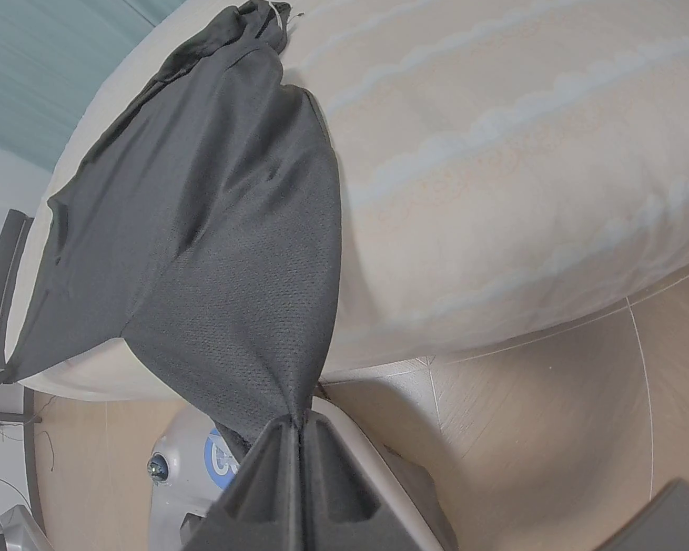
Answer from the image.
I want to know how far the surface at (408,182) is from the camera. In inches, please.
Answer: Close to 5.0 inches.
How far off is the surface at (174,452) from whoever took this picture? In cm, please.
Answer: Depth: 30.8 centimetres.
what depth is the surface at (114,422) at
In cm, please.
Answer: 73.8 centimetres.
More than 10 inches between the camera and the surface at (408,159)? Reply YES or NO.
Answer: NO
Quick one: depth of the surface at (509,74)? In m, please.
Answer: 0.122 metres, roughly.
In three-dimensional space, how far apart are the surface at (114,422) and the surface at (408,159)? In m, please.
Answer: That's roughly 1.263 metres.
